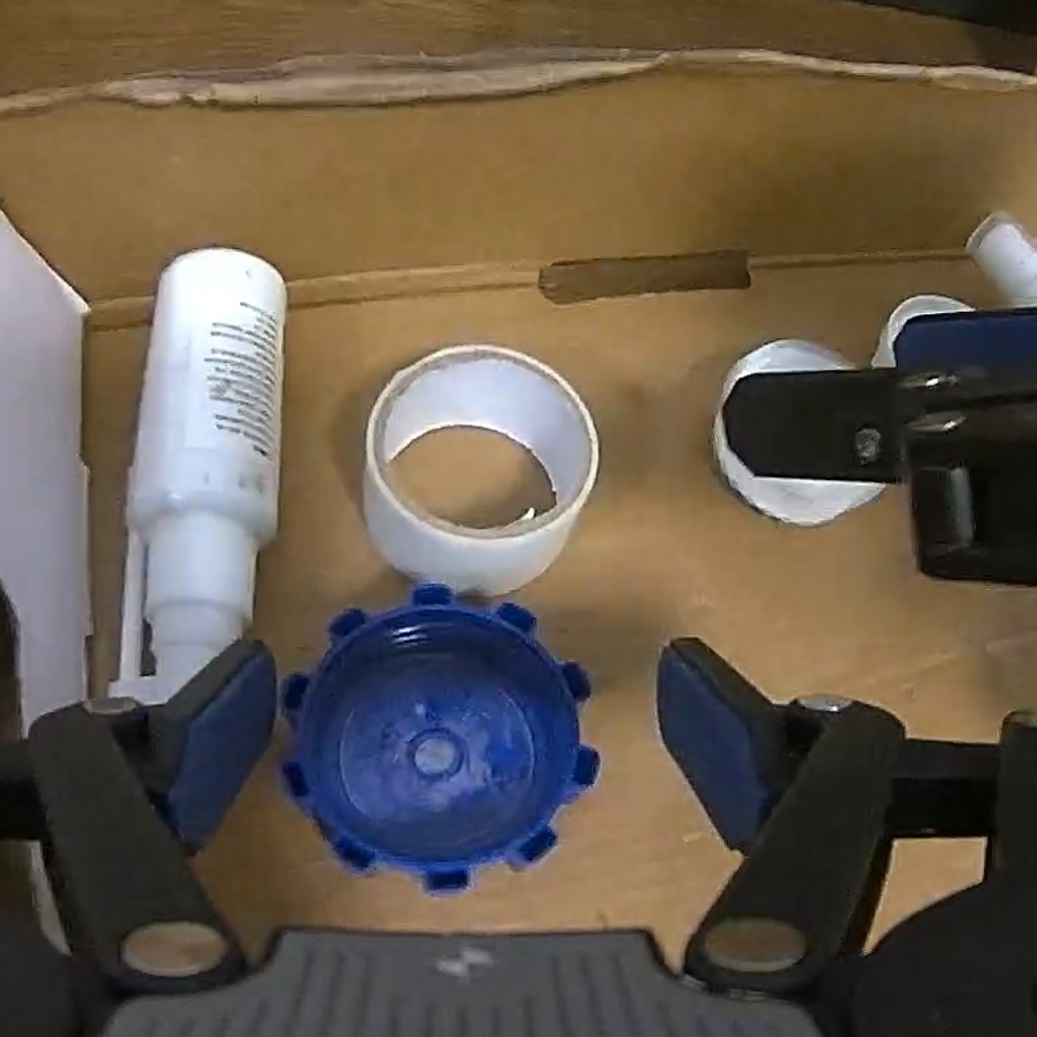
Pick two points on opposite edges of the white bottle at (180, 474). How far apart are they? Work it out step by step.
Real span ≈ 2.9 cm
Opposite edges: (127, 470), (278, 482)
Span in pixels = √((278 − 127)² + (482 − 470)²) = 151 px
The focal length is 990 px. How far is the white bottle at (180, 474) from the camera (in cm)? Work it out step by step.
Distance = focal length × real span / span in pixels = 990 × 2.9 / 151 = 19.0 cm
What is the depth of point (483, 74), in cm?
19.0
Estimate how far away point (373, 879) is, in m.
0.16
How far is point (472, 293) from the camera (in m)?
0.24
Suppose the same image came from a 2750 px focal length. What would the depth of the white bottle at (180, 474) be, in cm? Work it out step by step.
Distance = focal length × real span / span in pixels = 2750 × 2.9 / 151 = 52.8 cm
